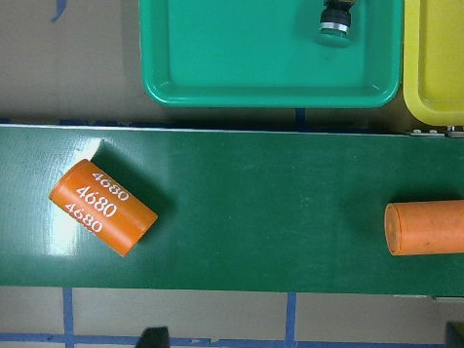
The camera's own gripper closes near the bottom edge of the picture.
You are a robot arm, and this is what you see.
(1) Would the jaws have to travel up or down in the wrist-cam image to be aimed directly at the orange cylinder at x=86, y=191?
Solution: up
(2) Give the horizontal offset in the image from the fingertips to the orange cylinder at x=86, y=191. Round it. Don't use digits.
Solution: left by seventeen centimetres
